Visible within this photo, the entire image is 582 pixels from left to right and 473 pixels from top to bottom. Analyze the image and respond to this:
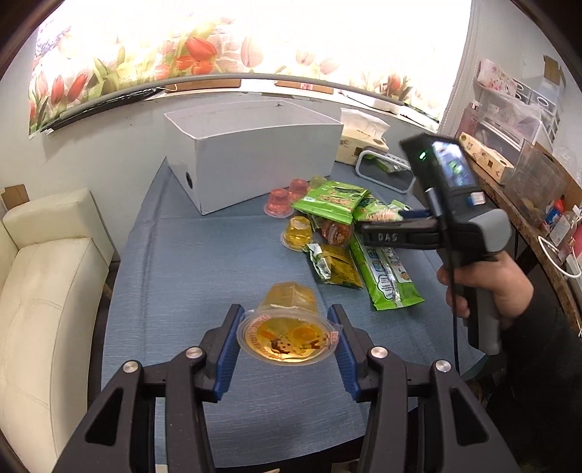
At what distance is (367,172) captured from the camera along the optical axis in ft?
1.517

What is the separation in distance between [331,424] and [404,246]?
0.581ft

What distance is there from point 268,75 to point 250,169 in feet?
1.195

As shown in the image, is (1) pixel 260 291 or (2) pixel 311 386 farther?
(1) pixel 260 291

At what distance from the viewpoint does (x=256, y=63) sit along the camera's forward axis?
0.418 metres

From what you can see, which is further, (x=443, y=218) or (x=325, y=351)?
(x=443, y=218)

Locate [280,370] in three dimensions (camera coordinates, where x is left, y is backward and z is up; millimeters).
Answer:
(6, -189, -112)

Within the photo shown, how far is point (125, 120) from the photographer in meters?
0.435

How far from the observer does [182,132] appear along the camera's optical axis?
0.797 feet

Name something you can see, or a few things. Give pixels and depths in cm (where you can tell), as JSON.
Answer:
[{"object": "blue table", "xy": [189, 276], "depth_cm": 24.2}, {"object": "yellow jelly cup", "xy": [287, 334], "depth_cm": 9.7}, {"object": "cream sofa", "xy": [43, 291]}, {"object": "open white box", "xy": [254, 160], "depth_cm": 30.5}, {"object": "brown packet", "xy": [335, 269], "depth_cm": 24.9}]

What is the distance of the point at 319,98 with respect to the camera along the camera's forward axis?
21.25 inches

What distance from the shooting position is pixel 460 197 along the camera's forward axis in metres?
0.139

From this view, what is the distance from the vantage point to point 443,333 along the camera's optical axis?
23.3 centimetres

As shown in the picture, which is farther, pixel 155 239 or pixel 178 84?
pixel 178 84

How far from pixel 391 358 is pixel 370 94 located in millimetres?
757

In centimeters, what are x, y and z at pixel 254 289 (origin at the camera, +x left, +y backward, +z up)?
(3.7, -24.5, -4.2)

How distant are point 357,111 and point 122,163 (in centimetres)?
69.6

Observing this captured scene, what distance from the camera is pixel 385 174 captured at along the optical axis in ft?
1.470
